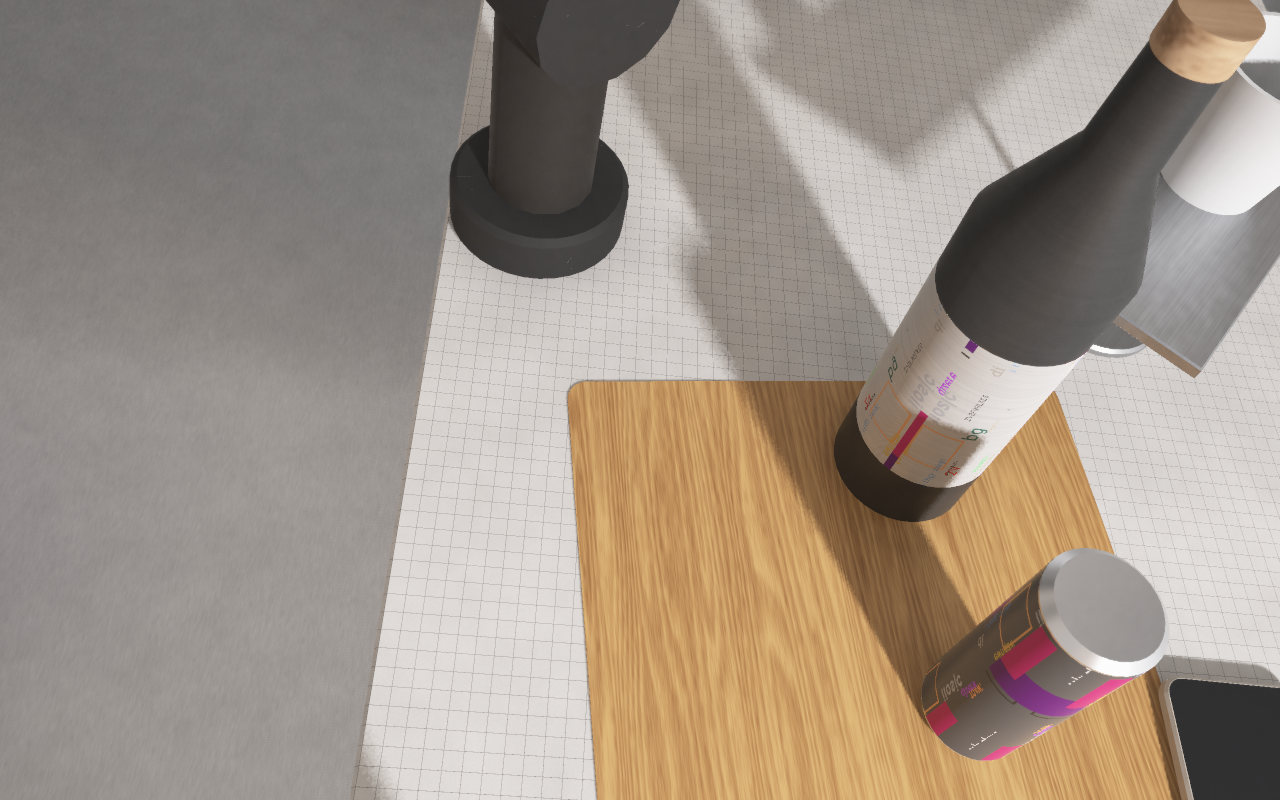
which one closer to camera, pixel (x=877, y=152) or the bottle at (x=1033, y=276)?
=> the bottle at (x=1033, y=276)
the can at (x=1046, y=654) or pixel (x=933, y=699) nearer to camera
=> the can at (x=1046, y=654)
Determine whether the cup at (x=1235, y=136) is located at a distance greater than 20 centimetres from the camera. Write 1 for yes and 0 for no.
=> 1
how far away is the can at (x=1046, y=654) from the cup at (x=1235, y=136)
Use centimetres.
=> roughly 29.2 centimetres
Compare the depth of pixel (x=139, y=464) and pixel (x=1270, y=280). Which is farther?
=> pixel (x=139, y=464)
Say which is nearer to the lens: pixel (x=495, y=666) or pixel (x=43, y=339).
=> pixel (x=495, y=666)
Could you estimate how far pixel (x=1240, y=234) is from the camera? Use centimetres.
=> roughly 56.9 centimetres
